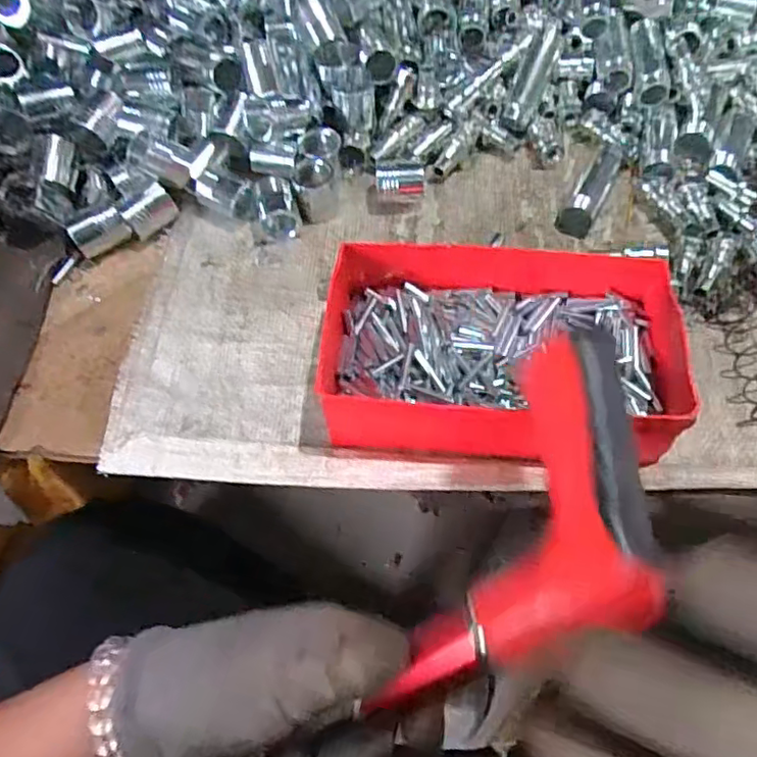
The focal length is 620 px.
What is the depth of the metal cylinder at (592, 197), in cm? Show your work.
Edges: (614, 145), (566, 235)
True size ≈ 7.3 cm
Size in the image = √((614 − 566)² + (235 − 145)²) = 102 px
Distance = focal length × true size ÷ size in the image = 620 × 7.3 ÷ 102 = 44.4 cm
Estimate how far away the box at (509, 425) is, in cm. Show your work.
Edges: (319, 342), (690, 362)
True size ≈ 21.4 cm
Size in the image = √((690 − 319)² + (362 − 342)²) = 372 px
Distance = focal length × true size ÷ size in the image = 620 × 21.4 ÷ 372 = 35.7 cm
